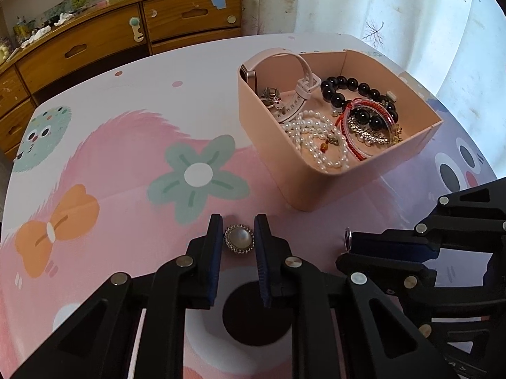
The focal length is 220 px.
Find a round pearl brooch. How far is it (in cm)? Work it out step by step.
Location: (238, 238)
Edges: (239, 224), (239, 254)
Apparent size = 254 - 224 = 30 px
True size: about 1.8 cm
Distance = focal length * true size / apparent size = 220 * 1.8 / 30 = 13.2 cm
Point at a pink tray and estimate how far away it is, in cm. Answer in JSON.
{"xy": [285, 154], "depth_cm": 12.1}
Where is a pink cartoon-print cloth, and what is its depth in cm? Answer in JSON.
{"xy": [131, 175], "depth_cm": 15.6}
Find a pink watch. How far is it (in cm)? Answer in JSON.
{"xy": [283, 78], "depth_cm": 19.5}
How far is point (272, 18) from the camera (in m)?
0.509
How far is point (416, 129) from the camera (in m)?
0.164
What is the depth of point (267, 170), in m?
0.158
